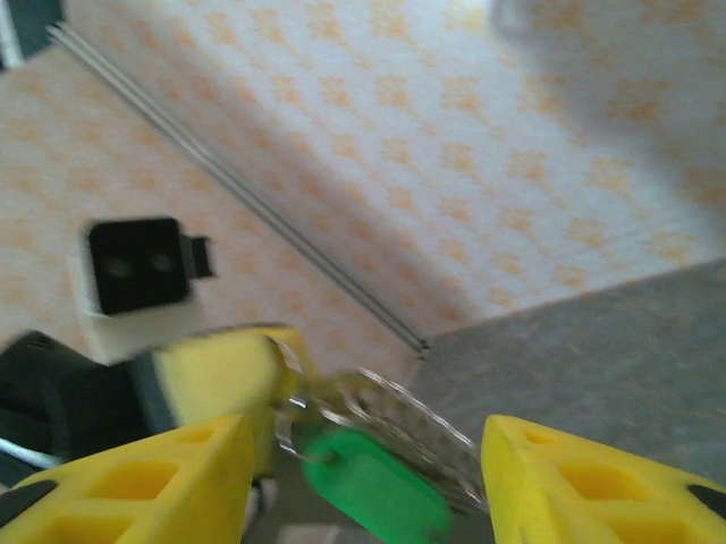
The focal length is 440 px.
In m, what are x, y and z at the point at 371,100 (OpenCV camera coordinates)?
(0.005, -0.230, 0.606)

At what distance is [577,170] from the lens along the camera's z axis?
532mm

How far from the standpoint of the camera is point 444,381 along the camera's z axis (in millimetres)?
802

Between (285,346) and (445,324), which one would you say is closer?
(285,346)

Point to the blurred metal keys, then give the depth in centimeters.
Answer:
(422, 425), 13.8 centimeters

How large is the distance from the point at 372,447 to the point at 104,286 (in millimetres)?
136

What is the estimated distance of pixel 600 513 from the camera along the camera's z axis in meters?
0.057

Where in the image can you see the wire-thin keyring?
(297, 401)

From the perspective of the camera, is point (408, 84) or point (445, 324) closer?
point (408, 84)

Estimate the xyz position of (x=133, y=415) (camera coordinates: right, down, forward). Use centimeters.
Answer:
(-9.1, 5.7, 17.1)

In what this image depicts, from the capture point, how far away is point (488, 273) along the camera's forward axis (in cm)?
74.7

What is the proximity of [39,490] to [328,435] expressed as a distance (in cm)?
7.6

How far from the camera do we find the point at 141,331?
0.194m

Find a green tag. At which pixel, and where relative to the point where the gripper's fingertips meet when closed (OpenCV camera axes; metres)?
(374, 485), offset (0.002, 0.028, 0.035)

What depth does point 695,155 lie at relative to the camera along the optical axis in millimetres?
455

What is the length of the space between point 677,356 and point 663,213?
0.545ft

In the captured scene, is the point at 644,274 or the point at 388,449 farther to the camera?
the point at 644,274

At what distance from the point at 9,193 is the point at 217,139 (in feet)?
1.141

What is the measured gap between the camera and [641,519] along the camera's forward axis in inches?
2.27

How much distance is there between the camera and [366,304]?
969 mm
